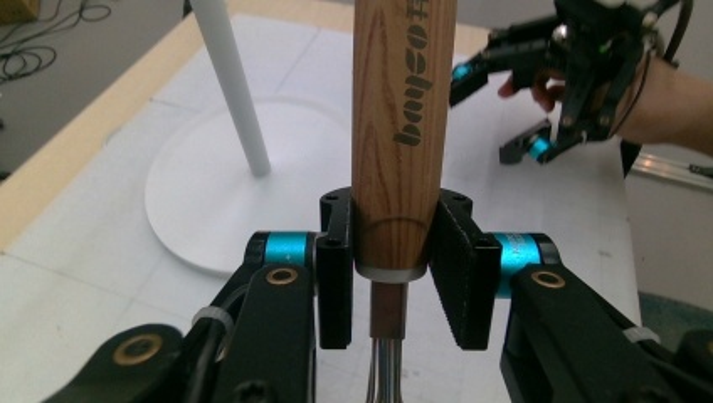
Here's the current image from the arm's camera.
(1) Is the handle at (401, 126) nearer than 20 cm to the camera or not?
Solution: yes
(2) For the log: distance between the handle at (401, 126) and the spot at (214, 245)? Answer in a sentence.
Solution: The segment joining the handle at (401, 126) and the spot at (214, 245) has a length of 24.9 cm.
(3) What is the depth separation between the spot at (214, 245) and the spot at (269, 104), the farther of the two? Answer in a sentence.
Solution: The depth of the spot at (269, 104) exceeds that of the spot at (214, 245) by 9.4 cm.
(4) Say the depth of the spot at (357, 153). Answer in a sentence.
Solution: In this image, the depth of the spot at (357, 153) is roughly 9.4 cm.
